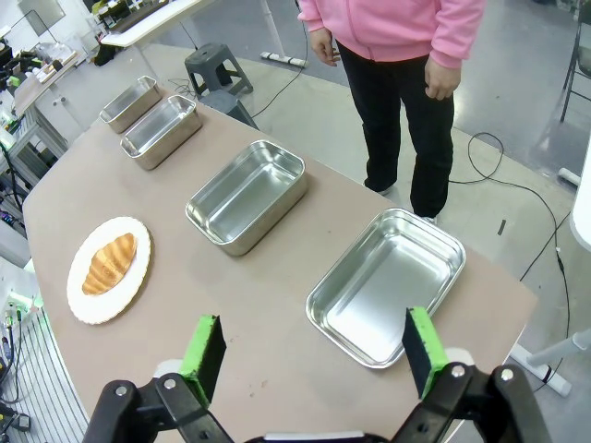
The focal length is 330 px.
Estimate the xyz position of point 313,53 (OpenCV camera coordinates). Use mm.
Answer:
(137, -1371, 2371)

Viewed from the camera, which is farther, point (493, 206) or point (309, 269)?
point (493, 206)

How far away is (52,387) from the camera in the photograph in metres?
0.636

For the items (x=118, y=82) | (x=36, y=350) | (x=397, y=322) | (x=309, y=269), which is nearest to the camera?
(x=397, y=322)

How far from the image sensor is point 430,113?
2.914ft

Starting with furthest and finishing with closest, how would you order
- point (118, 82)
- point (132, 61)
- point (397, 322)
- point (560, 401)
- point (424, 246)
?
point (132, 61), point (118, 82), point (560, 401), point (424, 246), point (397, 322)

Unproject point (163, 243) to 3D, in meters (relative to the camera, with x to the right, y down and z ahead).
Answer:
(-0.236, 0.026, 0.563)

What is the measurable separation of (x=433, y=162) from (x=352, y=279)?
0.835 m

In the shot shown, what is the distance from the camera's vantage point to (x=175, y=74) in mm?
2838

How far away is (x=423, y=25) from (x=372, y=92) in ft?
1.335

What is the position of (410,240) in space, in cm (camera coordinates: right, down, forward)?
(15.5, 1.6, 43.4)

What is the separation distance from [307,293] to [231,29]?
11.526 ft

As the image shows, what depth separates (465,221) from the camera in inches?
53.12

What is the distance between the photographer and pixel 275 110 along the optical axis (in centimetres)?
213.6

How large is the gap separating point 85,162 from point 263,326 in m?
0.736

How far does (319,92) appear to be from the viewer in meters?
2.113

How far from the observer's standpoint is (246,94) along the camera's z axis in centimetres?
231.4

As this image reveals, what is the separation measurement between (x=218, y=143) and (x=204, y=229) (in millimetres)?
234

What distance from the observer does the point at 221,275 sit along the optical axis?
0.498 metres

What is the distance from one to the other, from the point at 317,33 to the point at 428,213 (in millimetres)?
866

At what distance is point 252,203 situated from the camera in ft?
1.813

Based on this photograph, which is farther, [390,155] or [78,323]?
[390,155]

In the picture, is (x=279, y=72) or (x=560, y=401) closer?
(x=560, y=401)
